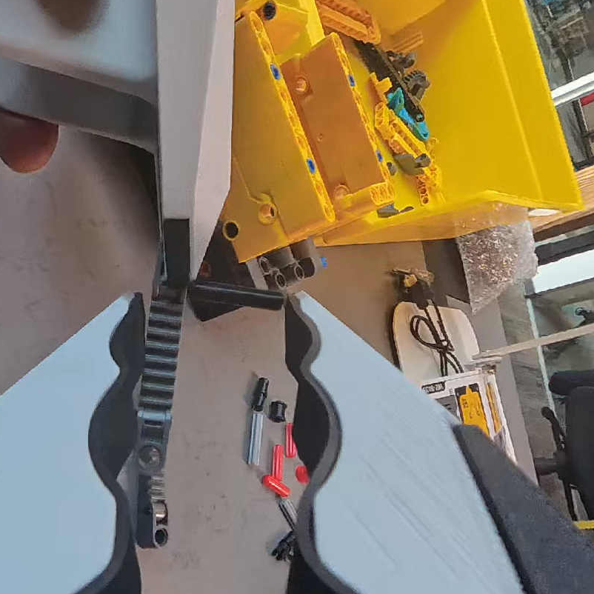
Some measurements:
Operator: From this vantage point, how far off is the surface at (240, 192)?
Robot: 21.5 centimetres
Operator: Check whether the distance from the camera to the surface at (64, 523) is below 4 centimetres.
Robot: Nope
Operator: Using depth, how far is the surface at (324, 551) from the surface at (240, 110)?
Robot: 16.7 centimetres
